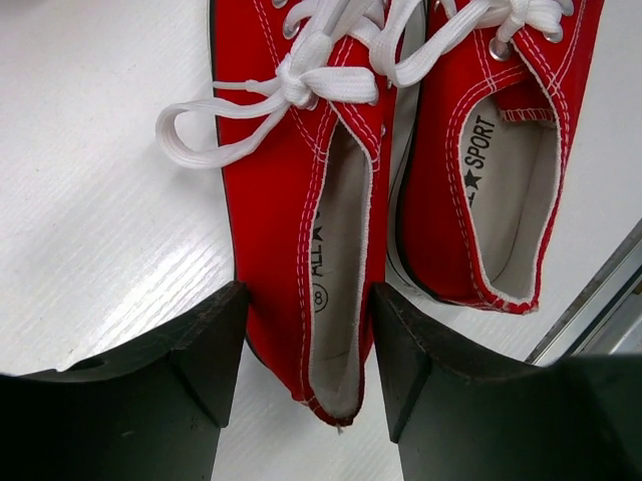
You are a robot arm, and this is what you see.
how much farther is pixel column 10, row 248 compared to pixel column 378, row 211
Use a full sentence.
The extra depth of pixel column 10, row 248 over pixel column 378, row 211 is 0.042 m.

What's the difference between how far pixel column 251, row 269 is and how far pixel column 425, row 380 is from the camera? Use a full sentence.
The difference in camera distance, pixel column 251, row 269 minus pixel column 425, row 380, is 0.078 m.

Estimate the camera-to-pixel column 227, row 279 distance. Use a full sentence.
The camera sees pixel column 227, row 279 at a depth of 0.186 m.

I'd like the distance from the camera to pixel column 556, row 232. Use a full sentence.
Pixel column 556, row 232 appears at a camera distance of 0.203 m.

